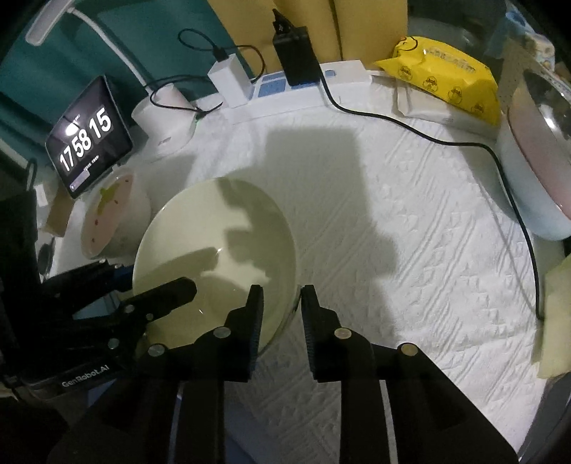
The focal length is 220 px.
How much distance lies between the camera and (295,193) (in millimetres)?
185

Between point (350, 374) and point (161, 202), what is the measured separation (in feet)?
0.850

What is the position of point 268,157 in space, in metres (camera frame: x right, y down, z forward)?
(-0.014, -0.075, 0.209)

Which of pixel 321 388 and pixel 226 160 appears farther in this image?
pixel 226 160

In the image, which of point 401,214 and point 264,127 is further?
point 264,127

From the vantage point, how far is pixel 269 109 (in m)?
0.228

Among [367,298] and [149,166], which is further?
[149,166]

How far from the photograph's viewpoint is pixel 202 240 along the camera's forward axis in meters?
0.162

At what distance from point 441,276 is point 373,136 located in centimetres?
13.9

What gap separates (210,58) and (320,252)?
0.317 m

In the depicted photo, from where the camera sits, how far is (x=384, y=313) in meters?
0.129

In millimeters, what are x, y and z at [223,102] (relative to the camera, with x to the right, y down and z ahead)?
(-76, -168, 240)

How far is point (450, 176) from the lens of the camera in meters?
0.145

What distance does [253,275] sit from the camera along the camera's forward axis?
0.532 feet

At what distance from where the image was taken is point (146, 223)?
0.212 metres

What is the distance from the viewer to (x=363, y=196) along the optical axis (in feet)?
0.542

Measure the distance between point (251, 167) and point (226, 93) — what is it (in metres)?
0.098

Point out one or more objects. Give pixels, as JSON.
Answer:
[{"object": "clock display", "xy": [89, 137]}]
